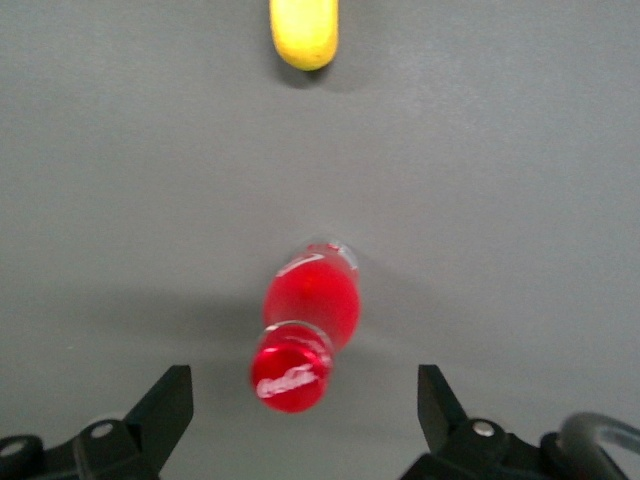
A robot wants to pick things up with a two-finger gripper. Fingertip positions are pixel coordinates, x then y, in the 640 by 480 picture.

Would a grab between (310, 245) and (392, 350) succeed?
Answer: No

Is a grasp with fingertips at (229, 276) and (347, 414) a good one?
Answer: Yes

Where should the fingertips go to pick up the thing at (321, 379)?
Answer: [[238, 324], [358, 356]]

